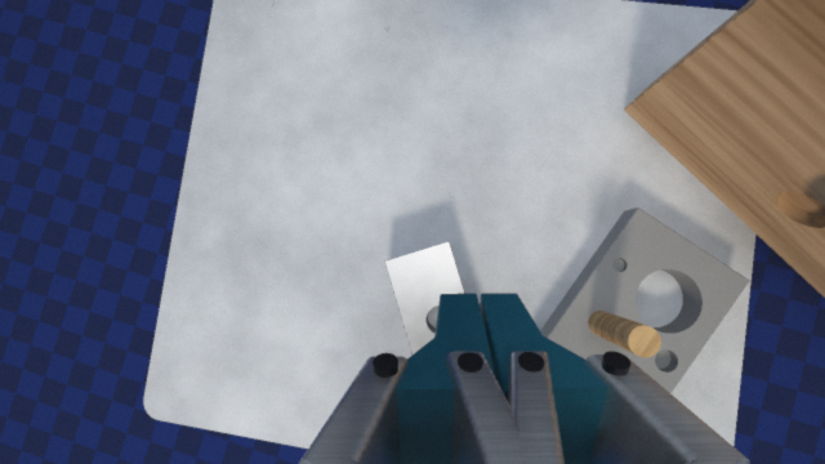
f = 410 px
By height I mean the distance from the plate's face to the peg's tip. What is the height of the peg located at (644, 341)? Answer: 0.048 metres
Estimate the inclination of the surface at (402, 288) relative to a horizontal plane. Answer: 0°
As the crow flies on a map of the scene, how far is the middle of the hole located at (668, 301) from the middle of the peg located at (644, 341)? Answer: 0.037 metres
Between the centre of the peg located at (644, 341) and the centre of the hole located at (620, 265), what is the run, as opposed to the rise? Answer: 0.032 metres
